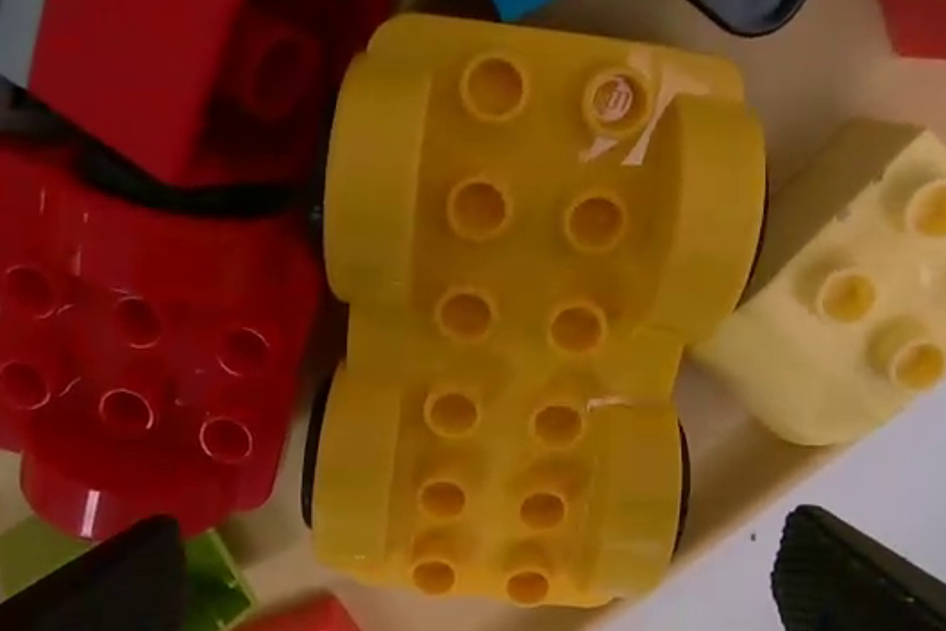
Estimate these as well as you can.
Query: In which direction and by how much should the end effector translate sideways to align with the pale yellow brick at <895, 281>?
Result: right: 2.4 inches
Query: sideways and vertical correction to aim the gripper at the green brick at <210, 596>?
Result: left: 2.1 inches, then down: 1.6 inches
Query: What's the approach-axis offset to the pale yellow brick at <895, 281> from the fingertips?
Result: ~0.8 inches
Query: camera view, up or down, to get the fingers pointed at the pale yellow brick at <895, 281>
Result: up
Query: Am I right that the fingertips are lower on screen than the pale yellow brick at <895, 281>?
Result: yes
